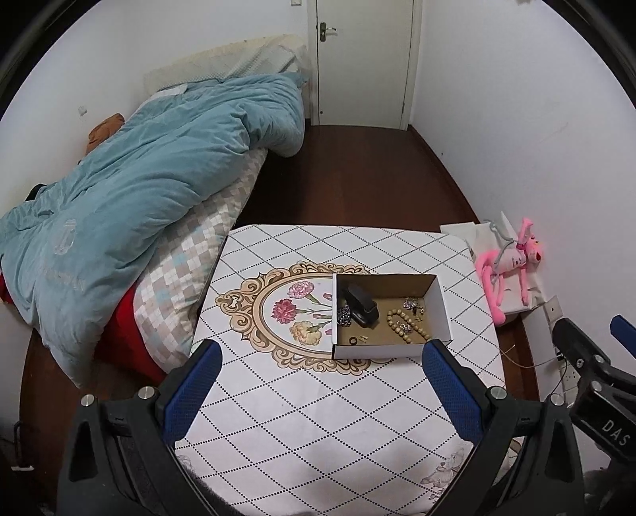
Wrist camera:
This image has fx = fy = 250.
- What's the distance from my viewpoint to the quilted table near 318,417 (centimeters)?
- Roughly 31.9 cm
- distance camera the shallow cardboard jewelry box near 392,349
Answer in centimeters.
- Roughly 33.4 cm
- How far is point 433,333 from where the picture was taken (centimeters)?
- Roughly 37.8 cm
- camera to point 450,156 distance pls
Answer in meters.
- Roughly 1.359 m
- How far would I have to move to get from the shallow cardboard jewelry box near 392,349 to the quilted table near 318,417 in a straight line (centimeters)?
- Roughly 15.1 cm
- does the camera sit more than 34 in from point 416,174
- Yes
